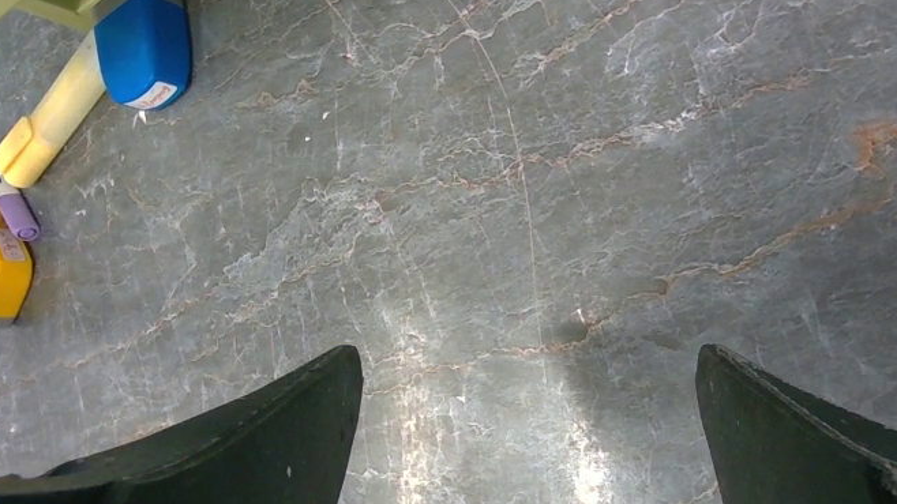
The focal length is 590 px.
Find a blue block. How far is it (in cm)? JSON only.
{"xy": [143, 42], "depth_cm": 26.8}
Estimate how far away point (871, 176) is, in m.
0.15
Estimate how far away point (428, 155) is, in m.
0.22
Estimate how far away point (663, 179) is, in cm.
17.9
